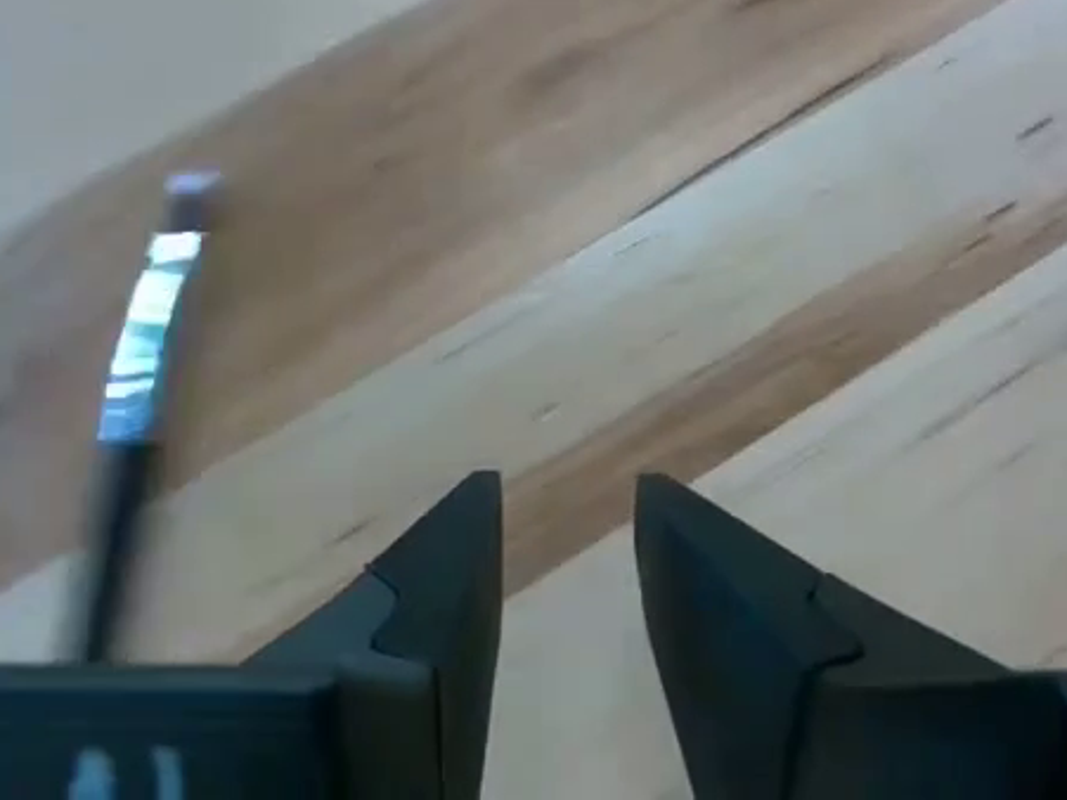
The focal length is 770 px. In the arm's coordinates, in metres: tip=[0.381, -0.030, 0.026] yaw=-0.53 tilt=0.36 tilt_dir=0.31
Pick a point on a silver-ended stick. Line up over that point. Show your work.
Silver-ended stick: pixel (136, 386)
Going straight down, the gripper lands at: (543, 487)
Offset right in the image ≈ -0.062 m
Offset up in the image ≈ 0.018 m
Image right, in the arm's axes = (cos(yaw), sin(yaw)) = (cos(-0.53), sin(-0.53)) = (0.863, -0.506)
Image up, in the arm's axes = (-sin(yaw), cos(yaw)) = (0.506, 0.863)
Move = offset right × image right + offset up × image up = -0.062 × (0.863, -0.506) + 0.018 × (0.506, 0.863) = (-0.044, 0.047) m
Goal = tip + move = (0.381, -0.030) + (-0.044, 0.047) = (0.337, 0.017) m
Distance to move = √((-0.044)² + 0.047²) = 0.064 m
Already lined up (within 0.02 m)? 0.064 ≥ 0.02, so no
